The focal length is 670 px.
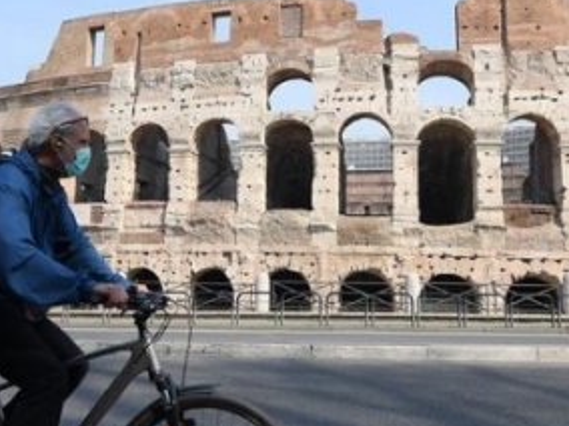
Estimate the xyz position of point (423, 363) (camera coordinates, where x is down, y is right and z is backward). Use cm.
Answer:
(167, 156, -736)

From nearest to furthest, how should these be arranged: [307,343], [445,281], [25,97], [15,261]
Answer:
[15,261] < [307,343] < [445,281] < [25,97]

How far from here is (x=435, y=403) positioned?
5136mm

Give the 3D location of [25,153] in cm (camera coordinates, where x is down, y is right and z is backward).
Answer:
(-21, -90, -251)

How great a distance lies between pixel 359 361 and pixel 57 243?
5461 mm

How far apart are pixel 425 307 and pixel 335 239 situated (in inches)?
136

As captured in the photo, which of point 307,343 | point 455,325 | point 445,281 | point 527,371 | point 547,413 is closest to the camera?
point 547,413

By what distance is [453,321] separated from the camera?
14.7 meters

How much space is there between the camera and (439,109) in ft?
67.9

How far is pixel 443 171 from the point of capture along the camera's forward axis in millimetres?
26437

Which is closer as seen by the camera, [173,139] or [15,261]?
[15,261]

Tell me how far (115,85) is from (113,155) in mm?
2474

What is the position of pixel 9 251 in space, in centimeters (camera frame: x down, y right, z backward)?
(12, -83, -220)

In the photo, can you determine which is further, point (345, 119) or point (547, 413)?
point (345, 119)

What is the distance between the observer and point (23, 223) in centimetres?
226

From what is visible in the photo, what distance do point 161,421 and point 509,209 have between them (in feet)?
63.1

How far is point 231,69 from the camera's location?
22428mm

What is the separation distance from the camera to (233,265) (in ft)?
68.2

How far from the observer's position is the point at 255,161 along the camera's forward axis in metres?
21.6

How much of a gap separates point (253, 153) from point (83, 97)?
653 centimetres

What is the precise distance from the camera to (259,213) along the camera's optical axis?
2109 centimetres

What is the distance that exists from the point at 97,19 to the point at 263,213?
396 inches

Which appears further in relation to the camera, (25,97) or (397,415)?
(25,97)
